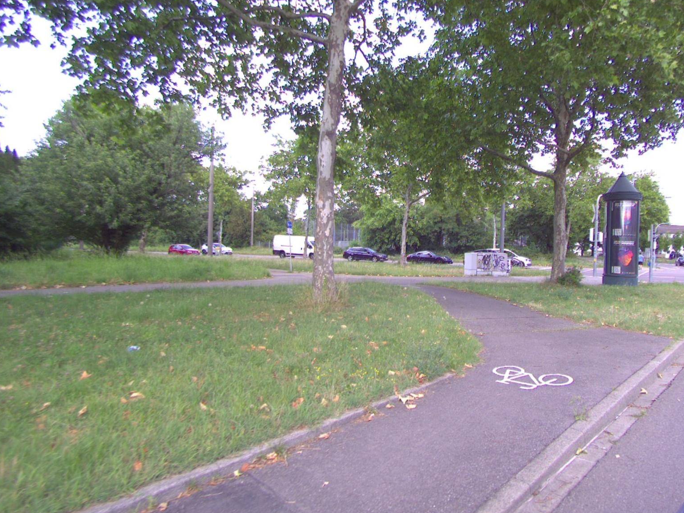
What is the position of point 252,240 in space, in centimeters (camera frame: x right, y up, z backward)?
(-1586, 266, -8003)

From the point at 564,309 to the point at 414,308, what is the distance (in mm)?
3425

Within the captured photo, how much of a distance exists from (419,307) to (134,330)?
531 cm

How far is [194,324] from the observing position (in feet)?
23.5

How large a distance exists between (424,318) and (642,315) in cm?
485

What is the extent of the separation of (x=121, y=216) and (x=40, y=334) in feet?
51.7

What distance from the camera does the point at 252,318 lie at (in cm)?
746

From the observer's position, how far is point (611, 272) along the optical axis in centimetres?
2061

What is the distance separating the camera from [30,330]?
6.35 m

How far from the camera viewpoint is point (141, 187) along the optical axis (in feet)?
71.6

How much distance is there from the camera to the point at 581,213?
5003 centimetres

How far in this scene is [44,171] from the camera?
2288 cm

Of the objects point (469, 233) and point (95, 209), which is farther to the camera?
point (469, 233)

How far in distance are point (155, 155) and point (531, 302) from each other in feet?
65.8

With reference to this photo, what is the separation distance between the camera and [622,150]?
17.7 metres

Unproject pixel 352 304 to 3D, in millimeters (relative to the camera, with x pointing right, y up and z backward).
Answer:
(226, -923, -8808)

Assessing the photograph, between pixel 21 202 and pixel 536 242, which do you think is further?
pixel 536 242

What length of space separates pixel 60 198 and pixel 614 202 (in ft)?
82.8

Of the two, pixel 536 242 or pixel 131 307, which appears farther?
pixel 536 242

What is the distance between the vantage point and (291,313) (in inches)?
310

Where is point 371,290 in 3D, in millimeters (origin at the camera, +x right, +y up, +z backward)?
(932, -1034, -13990)

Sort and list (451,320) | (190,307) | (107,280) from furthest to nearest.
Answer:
(107,280), (190,307), (451,320)

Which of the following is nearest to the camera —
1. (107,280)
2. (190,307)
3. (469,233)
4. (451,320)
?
(451,320)
